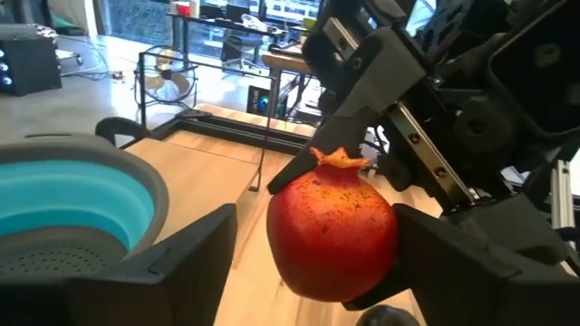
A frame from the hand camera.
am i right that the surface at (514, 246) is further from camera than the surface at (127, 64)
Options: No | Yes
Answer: No
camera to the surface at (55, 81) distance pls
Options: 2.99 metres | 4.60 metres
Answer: 2.99 metres
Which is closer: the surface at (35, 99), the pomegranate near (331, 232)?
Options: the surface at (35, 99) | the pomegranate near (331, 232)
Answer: the pomegranate near (331, 232)
